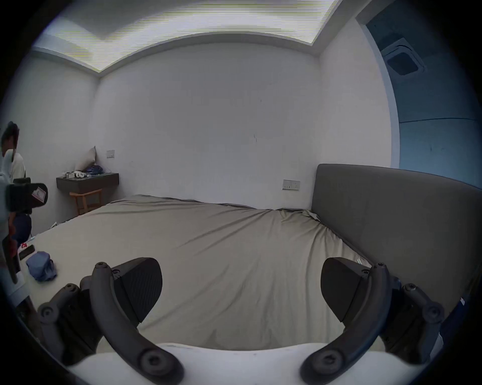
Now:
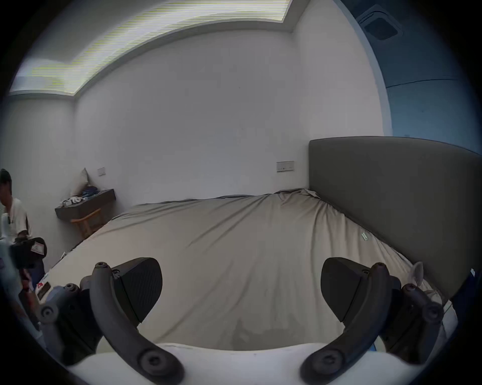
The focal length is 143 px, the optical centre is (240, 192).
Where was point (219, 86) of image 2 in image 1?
[241, 97]
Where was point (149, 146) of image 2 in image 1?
[163, 140]
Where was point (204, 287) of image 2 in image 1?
[197, 286]
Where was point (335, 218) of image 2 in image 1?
[332, 241]
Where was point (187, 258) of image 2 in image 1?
[182, 255]
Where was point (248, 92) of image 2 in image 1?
[268, 108]
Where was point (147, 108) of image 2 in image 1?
[169, 103]
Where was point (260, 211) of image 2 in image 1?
[261, 223]
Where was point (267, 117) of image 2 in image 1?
[282, 135]
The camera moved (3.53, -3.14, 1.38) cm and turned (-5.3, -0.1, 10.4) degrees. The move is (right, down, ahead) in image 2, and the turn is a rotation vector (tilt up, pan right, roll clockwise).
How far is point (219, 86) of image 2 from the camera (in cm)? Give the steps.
In image 1: (241, 97)
Lens distortion: too large to triangulate
Estimated depth ≈ 107.8 cm
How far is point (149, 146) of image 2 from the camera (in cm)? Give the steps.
In image 1: (163, 140)
Lens distortion: too large to triangulate
Estimated depth ≈ 121.0 cm
